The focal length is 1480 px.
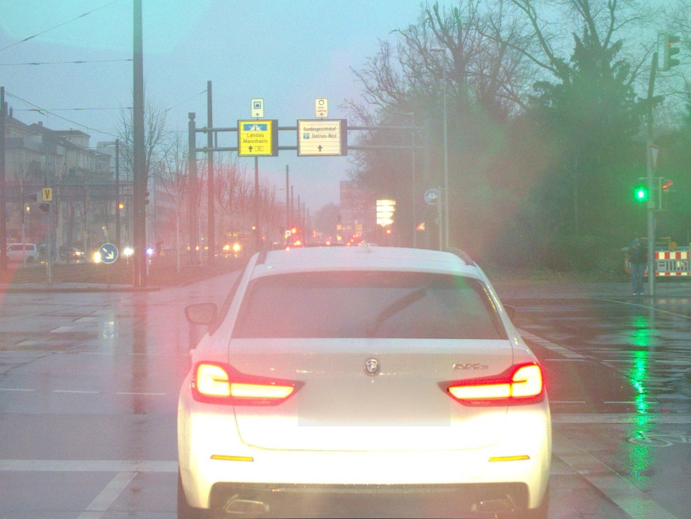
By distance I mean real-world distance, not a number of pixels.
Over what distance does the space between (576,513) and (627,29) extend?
36.6 ft

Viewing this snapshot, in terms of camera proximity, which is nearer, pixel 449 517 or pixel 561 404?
pixel 449 517

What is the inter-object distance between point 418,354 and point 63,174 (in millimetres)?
43499

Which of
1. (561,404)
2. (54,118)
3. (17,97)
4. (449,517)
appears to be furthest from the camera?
(54,118)

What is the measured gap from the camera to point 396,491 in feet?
20.9

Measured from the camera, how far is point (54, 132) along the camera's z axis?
1918 inches

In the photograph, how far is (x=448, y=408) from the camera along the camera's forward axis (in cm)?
647

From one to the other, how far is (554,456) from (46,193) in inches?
1717

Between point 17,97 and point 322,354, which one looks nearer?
point 322,354

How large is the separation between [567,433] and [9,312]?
3958 centimetres

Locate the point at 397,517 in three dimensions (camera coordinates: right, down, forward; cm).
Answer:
(22, 111, 638)

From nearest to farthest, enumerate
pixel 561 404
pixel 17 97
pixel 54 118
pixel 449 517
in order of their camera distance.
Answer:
pixel 449 517 < pixel 561 404 < pixel 17 97 < pixel 54 118

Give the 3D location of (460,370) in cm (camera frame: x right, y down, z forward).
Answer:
(50, 48, 644)

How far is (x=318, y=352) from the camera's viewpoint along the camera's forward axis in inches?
255

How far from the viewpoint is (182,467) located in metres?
6.48

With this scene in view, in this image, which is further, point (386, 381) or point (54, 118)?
point (54, 118)

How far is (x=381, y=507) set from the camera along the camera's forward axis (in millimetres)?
6395

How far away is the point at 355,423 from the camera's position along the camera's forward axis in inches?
252

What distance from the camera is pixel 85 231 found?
44.7m

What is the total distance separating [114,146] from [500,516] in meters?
39.2

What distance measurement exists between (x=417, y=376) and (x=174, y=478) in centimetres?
114

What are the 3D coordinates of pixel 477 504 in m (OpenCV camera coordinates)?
(0.57, 1.05, 6.41)

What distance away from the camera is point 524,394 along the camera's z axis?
6.48m
